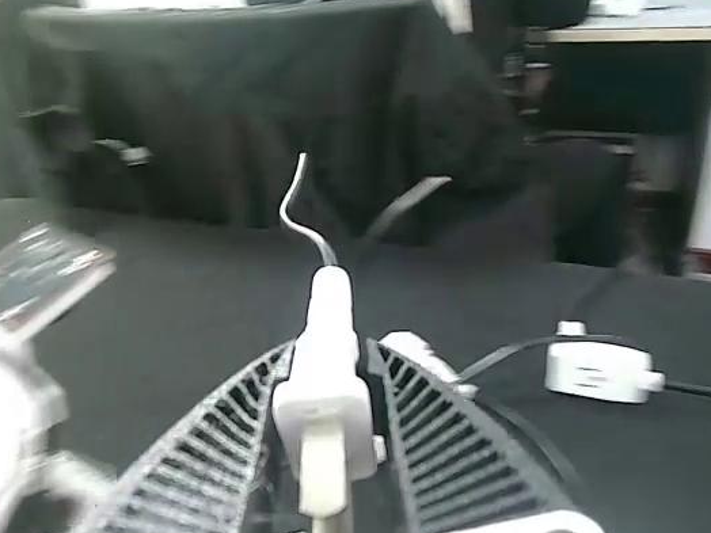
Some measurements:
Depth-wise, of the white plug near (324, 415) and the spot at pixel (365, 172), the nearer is the white plug near (324, 415).
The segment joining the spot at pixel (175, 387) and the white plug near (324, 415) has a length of 31.7 cm.
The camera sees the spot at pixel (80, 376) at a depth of 42.1 cm.
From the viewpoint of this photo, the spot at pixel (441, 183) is 53.5 cm away.
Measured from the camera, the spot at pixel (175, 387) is 40.2 cm away.
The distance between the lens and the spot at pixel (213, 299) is 48.8 cm.
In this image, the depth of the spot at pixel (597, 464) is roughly 31.8 cm.
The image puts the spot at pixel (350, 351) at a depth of 12.1 cm.
